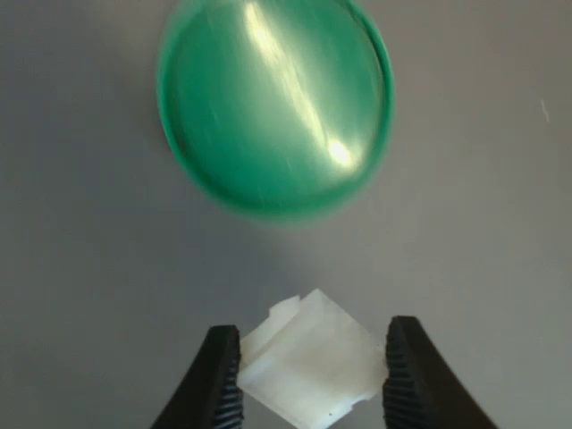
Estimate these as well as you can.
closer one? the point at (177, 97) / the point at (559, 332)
point at (177, 97)
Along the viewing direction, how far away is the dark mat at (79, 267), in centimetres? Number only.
20.7
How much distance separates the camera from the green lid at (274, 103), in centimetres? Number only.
20.1
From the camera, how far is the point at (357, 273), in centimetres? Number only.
22.3
